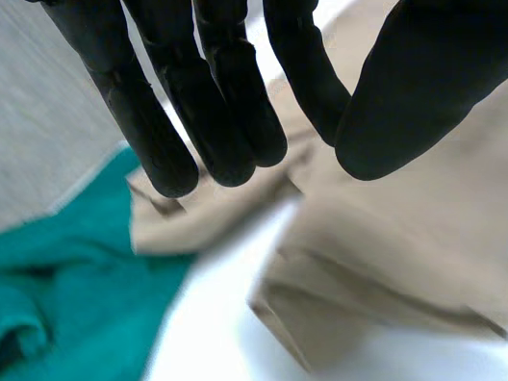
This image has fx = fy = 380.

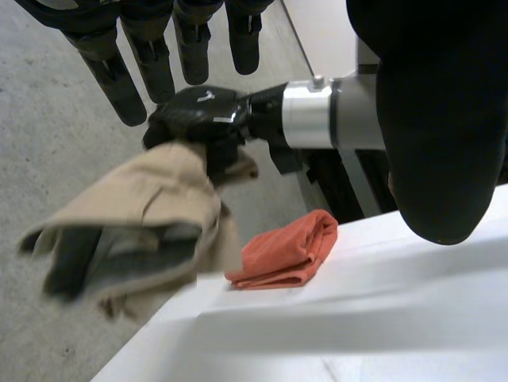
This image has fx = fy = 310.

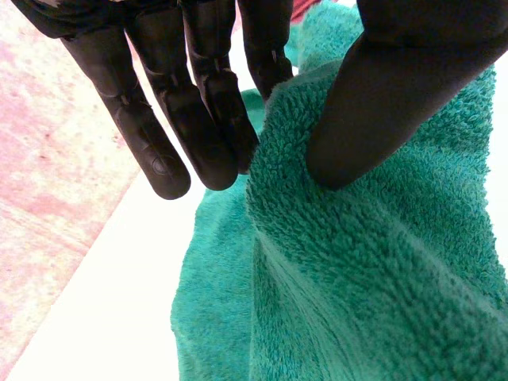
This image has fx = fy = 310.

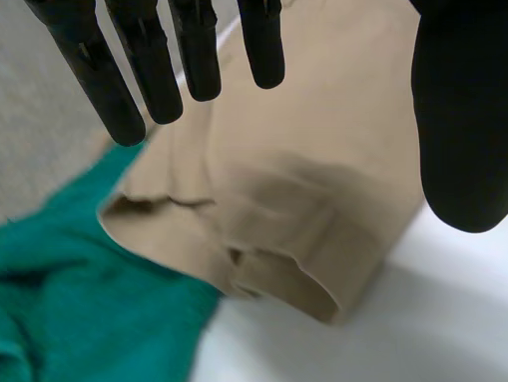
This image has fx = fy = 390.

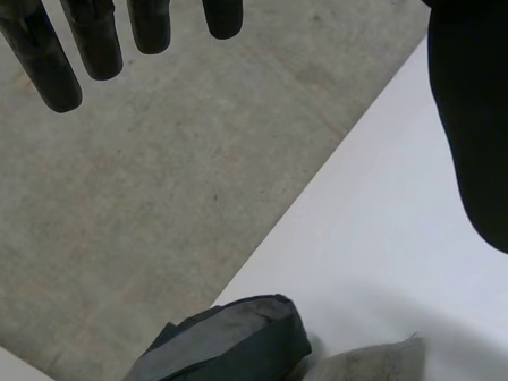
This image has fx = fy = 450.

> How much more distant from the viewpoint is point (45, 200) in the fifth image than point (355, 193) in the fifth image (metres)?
Around 0.086 m deeper.
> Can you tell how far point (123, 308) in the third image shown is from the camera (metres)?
Roughly 0.345 m from the viewpoint.
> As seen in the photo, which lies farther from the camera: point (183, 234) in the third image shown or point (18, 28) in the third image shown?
Point (18, 28) in the third image shown sits farther back.
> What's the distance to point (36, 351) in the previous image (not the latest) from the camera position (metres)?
Its depth is about 0.240 m.
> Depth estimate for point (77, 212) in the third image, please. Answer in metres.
Close to 0.560 m.
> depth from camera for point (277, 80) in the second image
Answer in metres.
About 1.918 m from the camera.
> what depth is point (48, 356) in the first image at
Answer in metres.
Maybe 0.308 m.
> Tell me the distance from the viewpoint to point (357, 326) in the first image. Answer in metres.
Close to 0.224 m.
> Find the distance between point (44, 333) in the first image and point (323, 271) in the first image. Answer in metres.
Somewhere around 0.235 m.
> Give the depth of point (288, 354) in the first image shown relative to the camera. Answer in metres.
Somewhere near 0.232 m.
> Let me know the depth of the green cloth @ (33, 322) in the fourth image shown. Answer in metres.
Roughly 0.259 m from the viewpoint.
